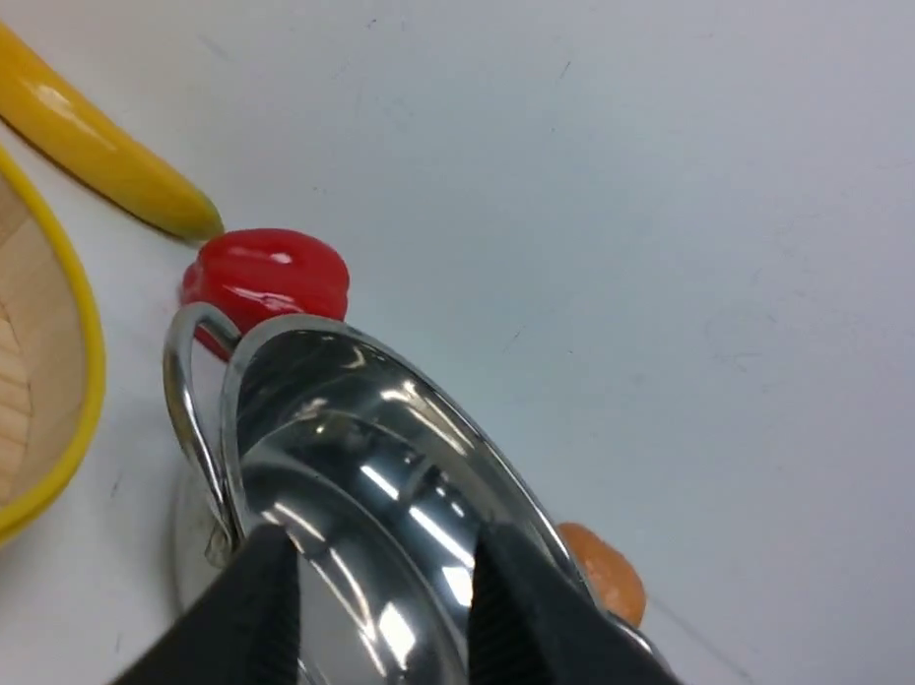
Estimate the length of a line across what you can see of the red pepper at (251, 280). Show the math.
Physical span ≈ 9.4 cm
Endpoints: (182, 289), (347, 268)
Span in the image = √((347 - 182)² + (289 - 268)²) = 166 px
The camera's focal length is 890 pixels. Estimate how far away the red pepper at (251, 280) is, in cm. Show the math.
Distance from the camera = focal length · physical span / span in the image = 890 · 9.4 / 166 = 50.4 cm
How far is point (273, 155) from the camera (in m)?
0.571
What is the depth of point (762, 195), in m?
0.588
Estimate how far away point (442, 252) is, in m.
0.612
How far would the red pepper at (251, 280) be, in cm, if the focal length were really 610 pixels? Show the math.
Distance from the camera = focal length · physical span / span in the image = 610 · 9.4 / 166 = 34.5 cm
